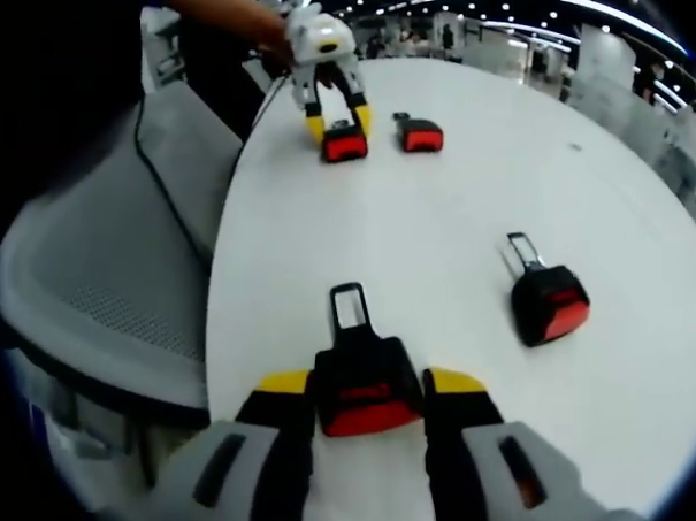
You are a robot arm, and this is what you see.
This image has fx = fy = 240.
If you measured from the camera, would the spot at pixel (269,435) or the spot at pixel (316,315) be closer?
The spot at pixel (269,435)
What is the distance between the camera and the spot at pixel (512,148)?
Roughly 0.272m
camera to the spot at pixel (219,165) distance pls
Roughly 0.336m
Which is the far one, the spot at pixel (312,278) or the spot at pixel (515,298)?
The spot at pixel (312,278)
